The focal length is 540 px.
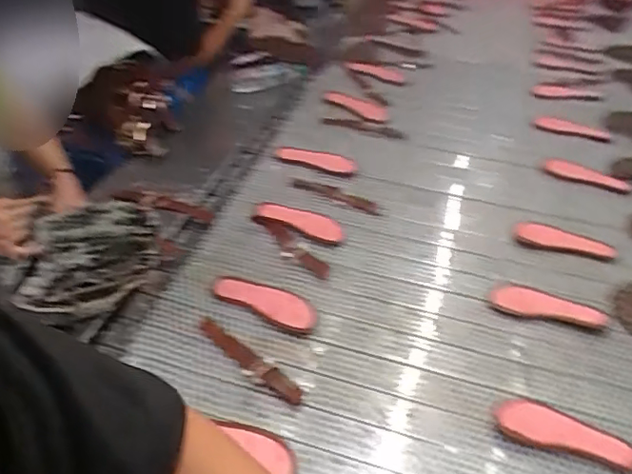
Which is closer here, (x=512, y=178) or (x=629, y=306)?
(x=629, y=306)

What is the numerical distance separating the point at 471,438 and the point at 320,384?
268mm

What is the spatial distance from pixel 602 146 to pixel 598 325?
0.695 m

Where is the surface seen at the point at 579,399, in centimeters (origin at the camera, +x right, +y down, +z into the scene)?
(45.3, 28.0, 91.2)

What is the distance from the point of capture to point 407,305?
1.076m

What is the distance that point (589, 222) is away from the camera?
4.190 ft

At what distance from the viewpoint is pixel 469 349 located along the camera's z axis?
1.002 metres

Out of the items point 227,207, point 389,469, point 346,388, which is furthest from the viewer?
point 227,207

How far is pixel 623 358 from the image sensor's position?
964 mm

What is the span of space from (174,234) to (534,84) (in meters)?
1.165

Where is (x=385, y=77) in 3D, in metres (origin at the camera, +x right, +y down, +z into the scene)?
(0.219, -0.497, 1.673)

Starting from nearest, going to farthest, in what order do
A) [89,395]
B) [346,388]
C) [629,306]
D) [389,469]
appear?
[89,395] → [389,469] → [346,388] → [629,306]

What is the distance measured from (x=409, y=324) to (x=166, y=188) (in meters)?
0.661

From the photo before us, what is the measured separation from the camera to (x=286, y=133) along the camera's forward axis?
1.531m

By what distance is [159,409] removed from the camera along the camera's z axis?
0.367m

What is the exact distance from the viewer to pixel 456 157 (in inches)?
56.23

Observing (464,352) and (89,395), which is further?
(464,352)

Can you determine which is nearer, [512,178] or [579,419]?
[579,419]

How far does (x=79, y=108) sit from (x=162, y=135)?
251mm

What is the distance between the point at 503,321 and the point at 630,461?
30.7 centimetres

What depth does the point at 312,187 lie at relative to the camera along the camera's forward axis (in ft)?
4.308

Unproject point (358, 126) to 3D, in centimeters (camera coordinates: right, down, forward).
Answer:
(11.6, -30.4, 147.2)

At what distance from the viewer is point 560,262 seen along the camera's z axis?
1.157 metres
